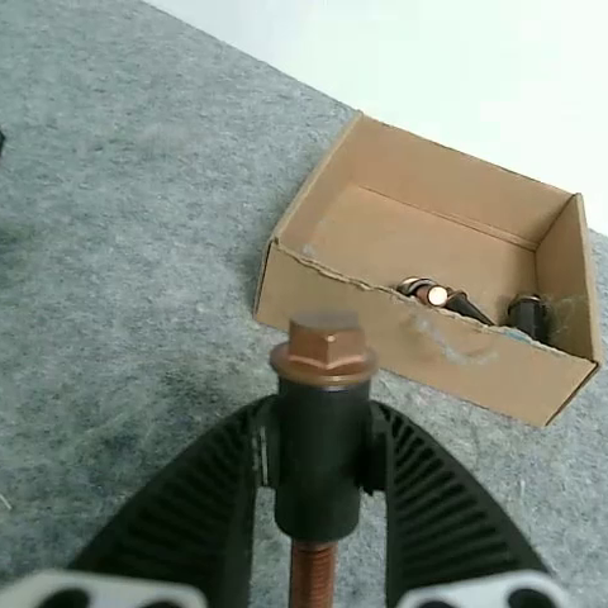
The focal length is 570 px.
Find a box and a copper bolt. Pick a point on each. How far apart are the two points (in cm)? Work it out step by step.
Box: at (395, 205), depth ≈ 38.0 cm
Copper bolt: at (310, 557), depth ≈ 12.0 cm
Gap in the image plane ≈ 12.5 cm
Depth gap = 38.0 − 12.0 = 26.0 cm
Distance = √(gap in the image plane² + depth gap²) = √(12.5² + 26.0²) = 28.8 cm
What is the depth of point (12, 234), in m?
0.273
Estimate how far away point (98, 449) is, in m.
0.209
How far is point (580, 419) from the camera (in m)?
0.285
